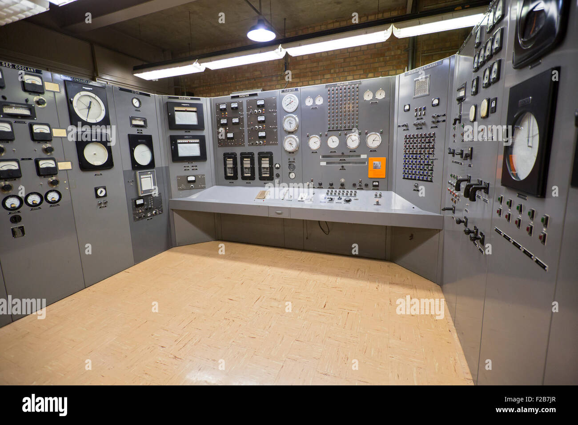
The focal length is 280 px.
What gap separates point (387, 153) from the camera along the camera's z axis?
3541mm

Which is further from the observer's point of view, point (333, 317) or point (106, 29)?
point (106, 29)

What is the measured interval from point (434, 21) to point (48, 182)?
4406 millimetres

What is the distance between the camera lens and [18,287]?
8.70 feet

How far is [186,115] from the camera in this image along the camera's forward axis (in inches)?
171

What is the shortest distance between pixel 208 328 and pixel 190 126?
3162mm

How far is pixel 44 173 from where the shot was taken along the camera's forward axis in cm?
278

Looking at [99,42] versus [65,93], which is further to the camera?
[99,42]

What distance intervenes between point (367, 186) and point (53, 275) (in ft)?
12.3

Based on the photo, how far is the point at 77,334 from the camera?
242 cm

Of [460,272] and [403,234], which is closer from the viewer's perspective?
[460,272]

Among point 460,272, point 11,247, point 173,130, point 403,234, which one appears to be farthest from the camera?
point 173,130

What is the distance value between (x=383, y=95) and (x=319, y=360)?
3.05m

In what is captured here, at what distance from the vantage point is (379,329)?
7.82 ft

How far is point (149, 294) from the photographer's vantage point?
10.1 ft

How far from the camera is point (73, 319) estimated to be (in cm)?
265

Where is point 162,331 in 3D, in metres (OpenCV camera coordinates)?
(-1.11, 1.04, 2.42)

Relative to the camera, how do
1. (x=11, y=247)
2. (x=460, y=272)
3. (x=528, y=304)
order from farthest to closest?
(x=11, y=247), (x=460, y=272), (x=528, y=304)

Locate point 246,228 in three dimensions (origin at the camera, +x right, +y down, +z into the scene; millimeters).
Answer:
(-695, 261, 4594)

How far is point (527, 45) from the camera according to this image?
1194mm

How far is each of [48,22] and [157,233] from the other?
4080 millimetres

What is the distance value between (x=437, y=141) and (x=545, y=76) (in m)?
1.92

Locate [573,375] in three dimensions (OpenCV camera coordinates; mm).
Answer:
(891, 512, 871)
